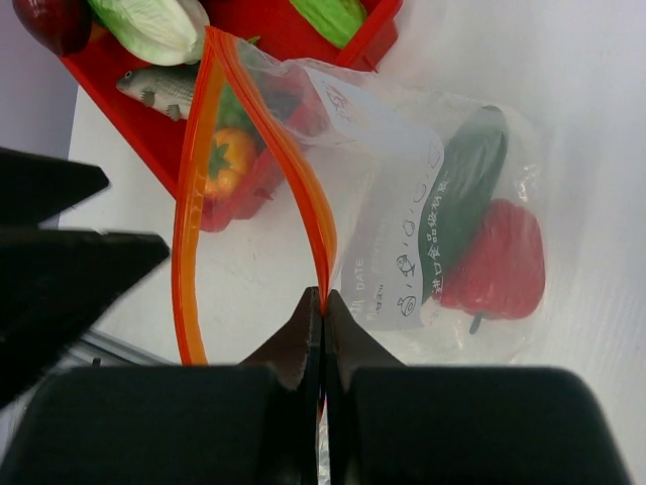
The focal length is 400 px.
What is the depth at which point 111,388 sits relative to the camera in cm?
3.3

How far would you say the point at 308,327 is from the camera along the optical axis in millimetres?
104

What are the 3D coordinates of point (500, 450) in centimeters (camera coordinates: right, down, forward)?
(1.3, 1.6, 3.0)

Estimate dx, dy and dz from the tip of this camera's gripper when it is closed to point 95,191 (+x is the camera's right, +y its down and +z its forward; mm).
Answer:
(-130, -51, 73)

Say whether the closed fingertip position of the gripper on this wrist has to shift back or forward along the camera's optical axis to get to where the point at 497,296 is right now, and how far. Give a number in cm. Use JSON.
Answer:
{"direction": "forward", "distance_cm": 15.9}

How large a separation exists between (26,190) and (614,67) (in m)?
0.437

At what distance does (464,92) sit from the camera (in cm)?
37.9

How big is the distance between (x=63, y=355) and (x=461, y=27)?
41.4 centimetres

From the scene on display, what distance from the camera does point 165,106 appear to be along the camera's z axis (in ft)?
1.542

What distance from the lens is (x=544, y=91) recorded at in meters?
0.353

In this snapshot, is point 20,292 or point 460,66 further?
point 460,66

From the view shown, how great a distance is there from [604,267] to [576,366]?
0.089 m

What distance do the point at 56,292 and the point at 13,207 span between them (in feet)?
0.300

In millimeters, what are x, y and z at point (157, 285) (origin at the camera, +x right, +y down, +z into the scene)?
(-227, 52, 528)

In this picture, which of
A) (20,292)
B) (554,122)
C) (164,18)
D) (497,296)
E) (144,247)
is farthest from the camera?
(164,18)

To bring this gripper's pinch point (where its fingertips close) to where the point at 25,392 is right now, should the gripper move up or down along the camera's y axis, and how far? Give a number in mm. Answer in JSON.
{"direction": "down", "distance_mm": 35}

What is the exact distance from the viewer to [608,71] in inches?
13.17

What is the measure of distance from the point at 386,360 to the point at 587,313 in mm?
336

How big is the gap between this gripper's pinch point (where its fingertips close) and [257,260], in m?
0.328

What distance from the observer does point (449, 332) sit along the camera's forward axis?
346mm

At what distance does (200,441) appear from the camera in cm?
3.1

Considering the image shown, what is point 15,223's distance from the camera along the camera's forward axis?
20.3 centimetres

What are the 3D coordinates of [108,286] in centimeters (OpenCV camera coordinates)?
(-8.7, 1.6, 15.6)

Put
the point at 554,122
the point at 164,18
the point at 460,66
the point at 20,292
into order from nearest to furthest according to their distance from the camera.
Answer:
the point at 20,292, the point at 554,122, the point at 460,66, the point at 164,18

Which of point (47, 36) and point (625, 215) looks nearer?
point (625, 215)

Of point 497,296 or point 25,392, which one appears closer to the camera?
point 25,392

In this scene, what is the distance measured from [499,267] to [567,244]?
0.087 metres
